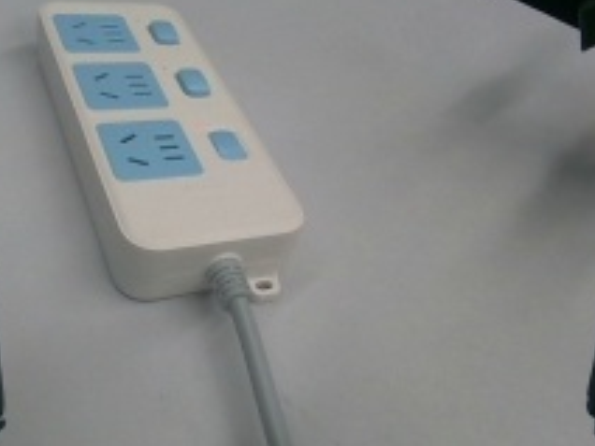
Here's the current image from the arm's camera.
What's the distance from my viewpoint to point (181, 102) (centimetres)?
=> The camera is 25.9 centimetres from point (181, 102).
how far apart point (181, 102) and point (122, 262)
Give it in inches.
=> Close to 3.4 inches.
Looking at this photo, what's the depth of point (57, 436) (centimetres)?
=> The depth is 17.2 centimetres.
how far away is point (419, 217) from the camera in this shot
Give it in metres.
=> I'd estimate 0.299 metres.
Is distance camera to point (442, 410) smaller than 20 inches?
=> Yes
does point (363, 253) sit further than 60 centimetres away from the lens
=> No
